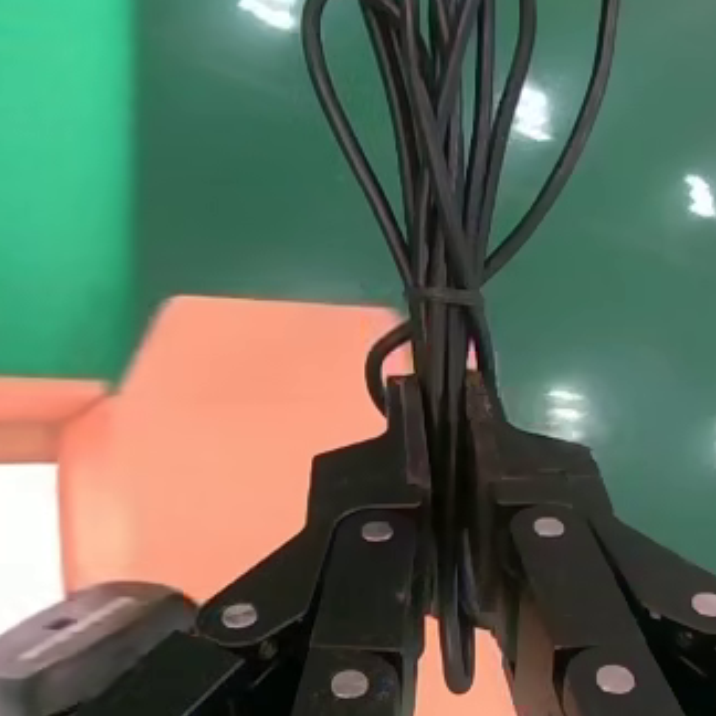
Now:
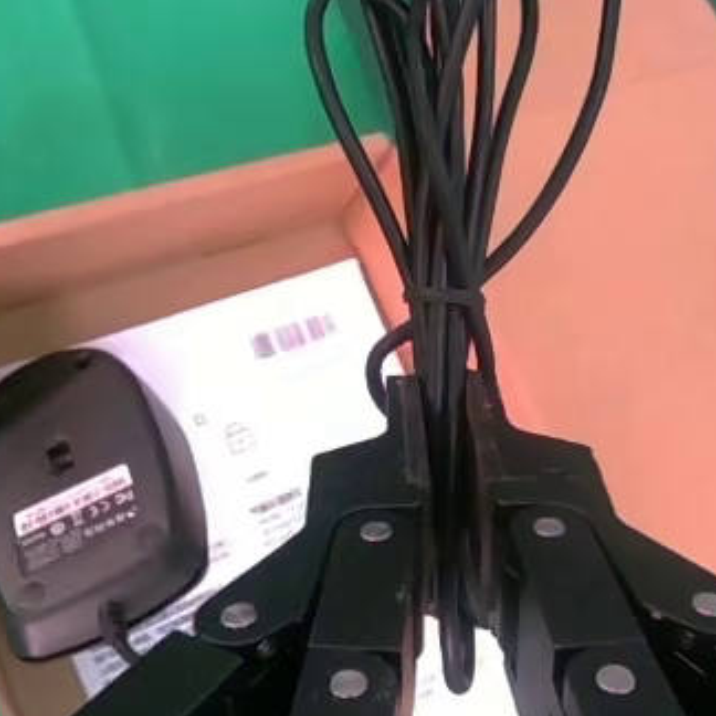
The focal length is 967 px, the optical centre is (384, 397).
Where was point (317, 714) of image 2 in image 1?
on the gripper
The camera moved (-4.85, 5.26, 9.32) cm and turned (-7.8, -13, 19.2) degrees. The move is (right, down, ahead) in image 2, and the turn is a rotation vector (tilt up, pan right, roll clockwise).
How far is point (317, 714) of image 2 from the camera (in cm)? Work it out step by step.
Same point in image 1: it moves with the camera, so can't triangulate
Depth: about 8.6 cm
